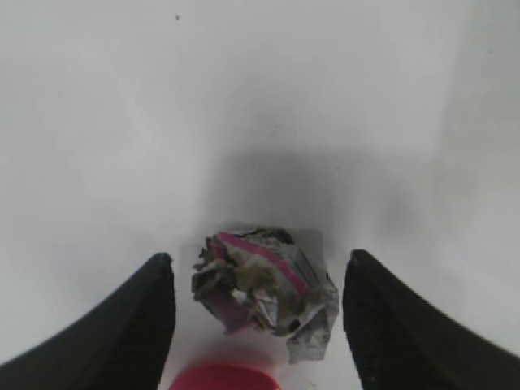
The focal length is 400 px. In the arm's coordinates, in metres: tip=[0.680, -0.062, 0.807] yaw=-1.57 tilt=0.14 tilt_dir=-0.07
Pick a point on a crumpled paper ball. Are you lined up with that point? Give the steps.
Crumpled paper ball: pixel (264, 288)
Going straight down, the gripper lands at: (257, 263)
Error right in the picture ≈ 0.002 m
Error up in the picture ≈ 0.001 m
Picture right, in the arm's axes = (cos(yaw), sin(yaw)) = (cos(-1.57), sin(-1.57)) = (0.001, -1.000)
Picture up, in the arm's axes = (-sin(yaw), cos(yaw)) = (1.000, 0.001)
Move = error right × picture right + error up × picture up = 0.002 × (0.001, -1.000) + 0.001 × (1.000, 0.001) = (0.001, -0.002) m
Goal = tip + move = (0.680, -0.062) + (0.001, -0.002) = (0.681, -0.064) m
Length of the move = √(0.001² + (-0.002)²) = 0.002 m
Lined up (within 0.02 m)? 0.002 < 0.02, so yes
